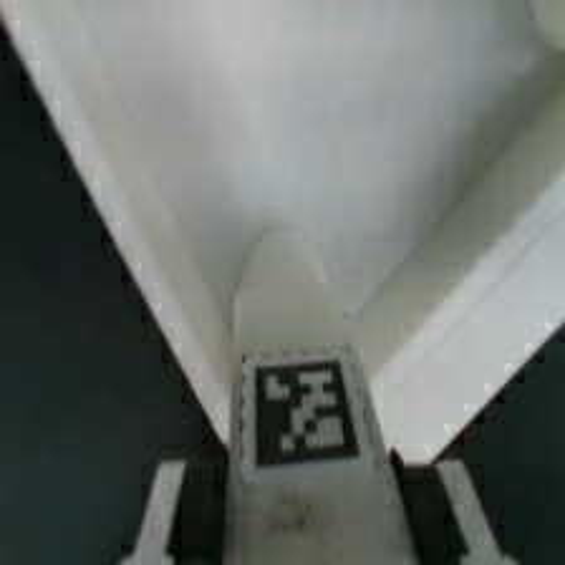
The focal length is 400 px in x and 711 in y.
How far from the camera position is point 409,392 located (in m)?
0.127

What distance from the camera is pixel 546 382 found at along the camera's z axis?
16.1 centimetres

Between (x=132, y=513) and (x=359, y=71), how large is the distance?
0.424 ft

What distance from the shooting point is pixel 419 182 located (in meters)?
0.140

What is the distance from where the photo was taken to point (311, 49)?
0.128m

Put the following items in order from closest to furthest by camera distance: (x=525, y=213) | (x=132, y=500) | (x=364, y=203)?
(x=525, y=213) < (x=364, y=203) < (x=132, y=500)

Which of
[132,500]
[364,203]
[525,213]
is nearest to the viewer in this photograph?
[525,213]

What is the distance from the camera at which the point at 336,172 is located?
137 millimetres

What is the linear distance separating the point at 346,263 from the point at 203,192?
5.3 centimetres

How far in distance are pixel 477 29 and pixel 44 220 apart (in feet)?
0.487

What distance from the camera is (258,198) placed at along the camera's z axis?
0.137 m

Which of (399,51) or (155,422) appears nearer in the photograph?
(399,51)

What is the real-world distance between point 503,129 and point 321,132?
63 millimetres

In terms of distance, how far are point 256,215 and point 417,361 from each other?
0.196ft

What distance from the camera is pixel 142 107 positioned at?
5.07 inches

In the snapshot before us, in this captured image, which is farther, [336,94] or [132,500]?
[132,500]

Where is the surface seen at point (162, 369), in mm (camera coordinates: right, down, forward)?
(-46, 19, 149)

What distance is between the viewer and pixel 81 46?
0.380 feet

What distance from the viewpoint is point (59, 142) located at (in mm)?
130

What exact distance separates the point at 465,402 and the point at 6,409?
0.163 m

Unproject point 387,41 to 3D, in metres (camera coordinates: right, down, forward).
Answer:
(0.033, -0.043, 0.129)

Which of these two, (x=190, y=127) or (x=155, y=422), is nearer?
(x=190, y=127)

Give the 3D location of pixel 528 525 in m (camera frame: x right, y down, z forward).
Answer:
(0.106, 0.061, 0.176)
